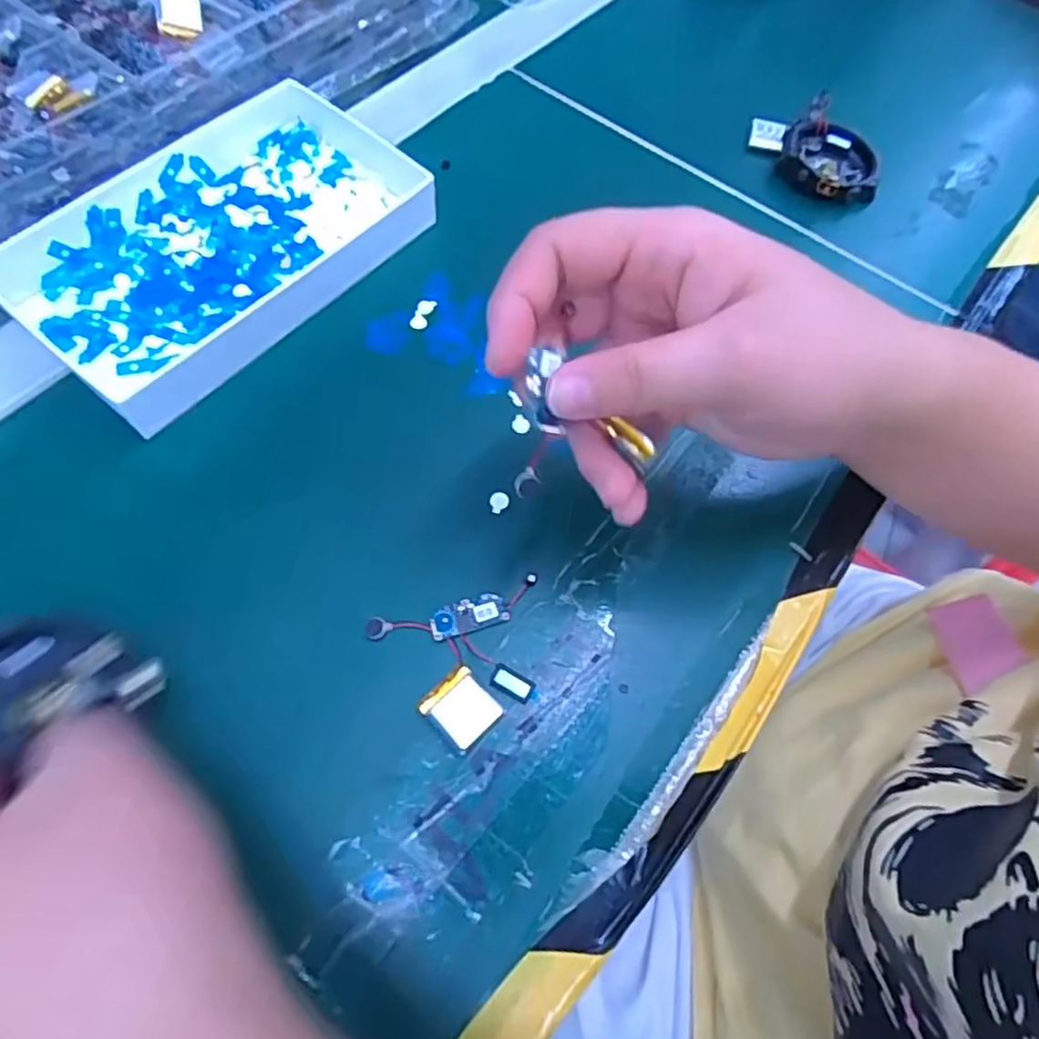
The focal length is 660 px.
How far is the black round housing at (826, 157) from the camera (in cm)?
35.9
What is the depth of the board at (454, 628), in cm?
23.5
